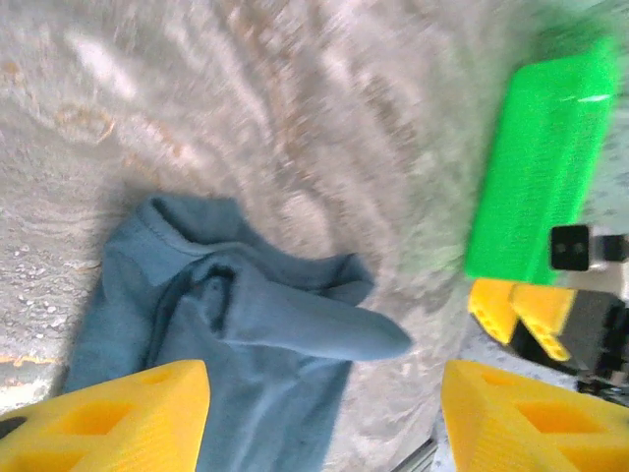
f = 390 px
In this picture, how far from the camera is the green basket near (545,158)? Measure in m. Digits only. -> 0.465
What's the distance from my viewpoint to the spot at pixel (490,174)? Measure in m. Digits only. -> 0.534
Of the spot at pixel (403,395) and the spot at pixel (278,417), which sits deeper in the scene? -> spot at pixel (403,395)
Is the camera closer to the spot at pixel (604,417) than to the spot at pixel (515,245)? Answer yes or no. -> yes
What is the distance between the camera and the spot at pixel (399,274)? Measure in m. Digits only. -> 0.437
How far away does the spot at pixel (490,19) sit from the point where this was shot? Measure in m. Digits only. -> 0.423
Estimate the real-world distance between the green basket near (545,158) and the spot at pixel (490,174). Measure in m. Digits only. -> 0.079
